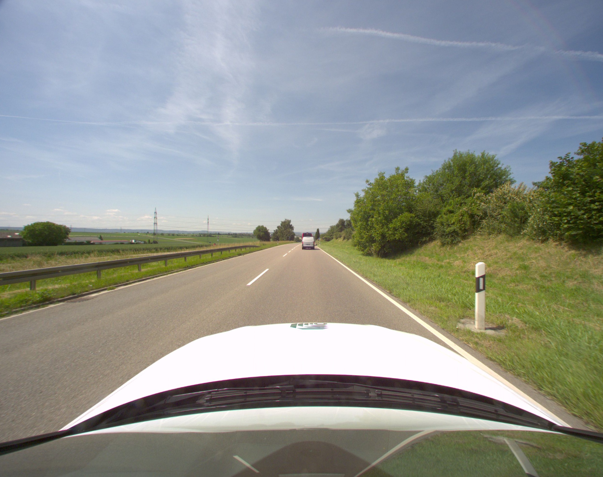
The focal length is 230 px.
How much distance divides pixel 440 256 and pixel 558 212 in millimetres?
5772

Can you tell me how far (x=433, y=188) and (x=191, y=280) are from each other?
1972cm

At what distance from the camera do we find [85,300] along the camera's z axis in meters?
5.93

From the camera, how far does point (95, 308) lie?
517cm

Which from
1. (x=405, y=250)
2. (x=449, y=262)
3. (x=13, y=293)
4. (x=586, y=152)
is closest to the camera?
(x=13, y=293)

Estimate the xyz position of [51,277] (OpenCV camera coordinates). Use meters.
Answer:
(-7.61, 1.18, 6.76)

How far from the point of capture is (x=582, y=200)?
6.92 meters

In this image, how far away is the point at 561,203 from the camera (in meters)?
7.28

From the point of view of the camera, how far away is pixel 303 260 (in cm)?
1620

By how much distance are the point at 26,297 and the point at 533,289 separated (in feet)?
43.3

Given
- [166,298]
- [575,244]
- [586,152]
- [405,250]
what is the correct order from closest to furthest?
[166,298]
[586,152]
[575,244]
[405,250]

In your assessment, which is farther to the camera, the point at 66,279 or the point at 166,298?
the point at 66,279

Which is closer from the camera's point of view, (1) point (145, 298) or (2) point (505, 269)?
(1) point (145, 298)

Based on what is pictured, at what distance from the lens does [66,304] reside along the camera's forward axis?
218 inches

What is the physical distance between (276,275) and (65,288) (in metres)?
6.31

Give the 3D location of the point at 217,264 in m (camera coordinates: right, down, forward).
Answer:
(-5.48, 1.66, 13.98)

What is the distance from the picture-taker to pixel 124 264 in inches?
372

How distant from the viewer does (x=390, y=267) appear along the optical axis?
10.7 m

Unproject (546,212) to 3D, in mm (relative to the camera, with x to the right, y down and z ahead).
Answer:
(9342, -923, 8757)

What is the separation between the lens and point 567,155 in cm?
749

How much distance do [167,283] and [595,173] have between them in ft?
46.6

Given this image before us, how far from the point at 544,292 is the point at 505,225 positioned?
6.50 metres

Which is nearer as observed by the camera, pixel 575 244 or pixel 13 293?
pixel 13 293
